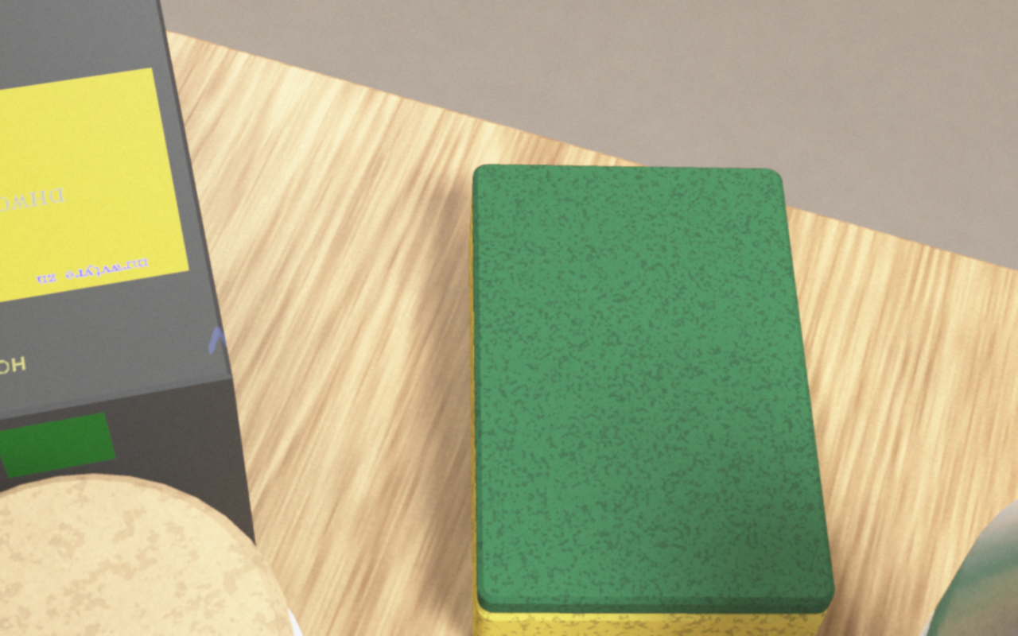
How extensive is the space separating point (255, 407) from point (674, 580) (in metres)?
0.098

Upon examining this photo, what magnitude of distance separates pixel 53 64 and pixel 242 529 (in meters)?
0.091

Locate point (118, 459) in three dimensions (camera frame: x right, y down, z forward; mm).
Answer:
(-66, 24, 312)

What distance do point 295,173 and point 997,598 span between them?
218 mm

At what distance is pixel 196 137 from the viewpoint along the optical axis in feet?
1.355

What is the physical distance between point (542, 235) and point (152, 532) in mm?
143

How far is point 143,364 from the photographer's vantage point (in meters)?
0.299

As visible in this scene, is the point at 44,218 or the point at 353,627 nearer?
the point at 44,218

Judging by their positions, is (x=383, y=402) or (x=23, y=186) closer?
(x=23, y=186)

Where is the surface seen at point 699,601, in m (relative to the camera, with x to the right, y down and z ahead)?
(0.034, 0.050, 0.327)

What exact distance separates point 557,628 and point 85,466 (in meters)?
0.089

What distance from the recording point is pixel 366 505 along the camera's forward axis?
36.5 cm

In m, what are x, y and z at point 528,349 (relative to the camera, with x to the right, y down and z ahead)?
(0.004, 0.006, 0.354)

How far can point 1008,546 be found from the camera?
23.7 centimetres

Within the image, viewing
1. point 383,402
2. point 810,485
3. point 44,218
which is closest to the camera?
point 44,218

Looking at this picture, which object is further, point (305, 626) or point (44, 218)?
point (305, 626)

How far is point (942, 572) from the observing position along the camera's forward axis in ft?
1.191

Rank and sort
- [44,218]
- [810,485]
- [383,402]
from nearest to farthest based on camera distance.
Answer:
[44,218] → [810,485] → [383,402]

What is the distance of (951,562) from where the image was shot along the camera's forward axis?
36.4cm

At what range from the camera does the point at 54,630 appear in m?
0.237

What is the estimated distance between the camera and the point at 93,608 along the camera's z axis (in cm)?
23.8

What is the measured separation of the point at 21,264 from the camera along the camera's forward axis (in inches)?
12.15

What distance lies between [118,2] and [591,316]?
0.107 metres
